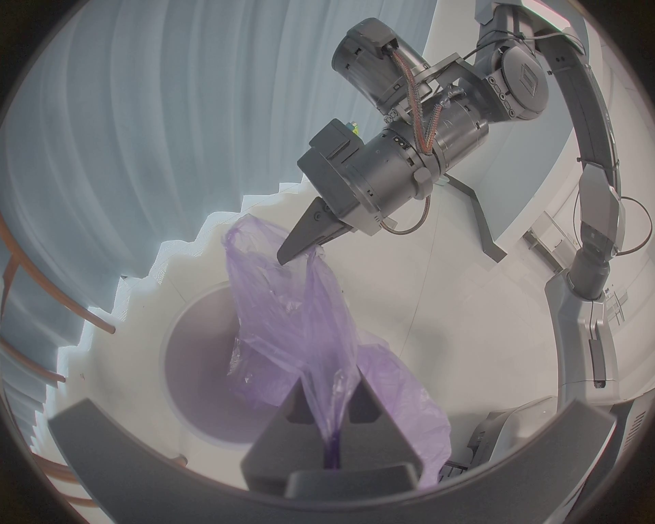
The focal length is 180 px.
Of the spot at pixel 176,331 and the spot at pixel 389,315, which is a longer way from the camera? The spot at pixel 389,315 is further.
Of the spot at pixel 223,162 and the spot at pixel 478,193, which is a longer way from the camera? The spot at pixel 478,193 is further.
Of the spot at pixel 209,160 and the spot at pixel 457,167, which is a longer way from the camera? The spot at pixel 457,167 is further.
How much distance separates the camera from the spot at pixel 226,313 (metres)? It's about 0.279m away.
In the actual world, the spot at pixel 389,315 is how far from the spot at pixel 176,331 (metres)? 0.530m
